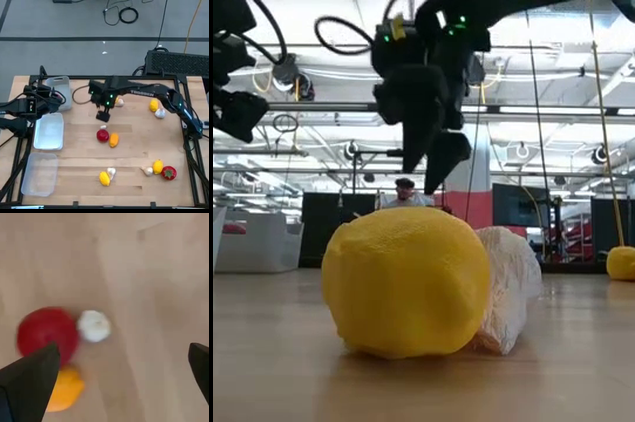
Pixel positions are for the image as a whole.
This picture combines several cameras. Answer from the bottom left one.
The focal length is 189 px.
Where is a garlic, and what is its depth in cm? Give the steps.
Pixel: (94, 326)
Edges: (77, 326), (111, 326)
Size in pixels = 111 - 77 = 34 px
True size: about 3.7 cm
Depth = focal length * true size / size in pixels = 189 * 3.7 / 34 = 20.6 cm
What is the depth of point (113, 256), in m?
0.210
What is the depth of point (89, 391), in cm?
24.2
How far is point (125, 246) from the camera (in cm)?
20.6
